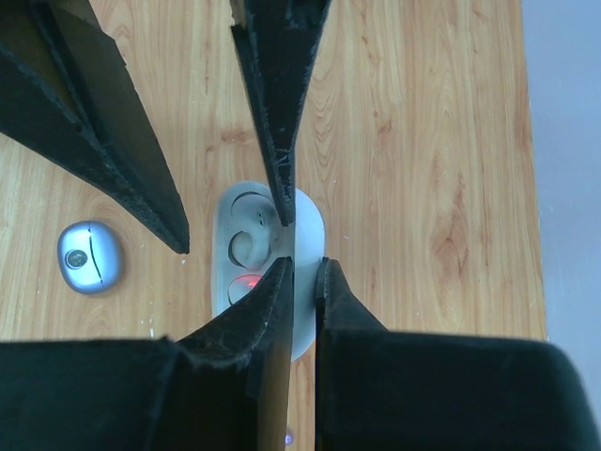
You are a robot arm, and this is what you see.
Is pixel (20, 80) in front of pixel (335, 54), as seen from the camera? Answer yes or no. yes
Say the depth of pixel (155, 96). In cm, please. about 40.5 cm
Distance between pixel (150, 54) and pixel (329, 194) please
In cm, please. about 23.3 cm
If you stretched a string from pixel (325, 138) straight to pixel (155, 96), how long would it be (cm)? about 18.4 cm
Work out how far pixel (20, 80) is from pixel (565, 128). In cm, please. about 61.1 cm
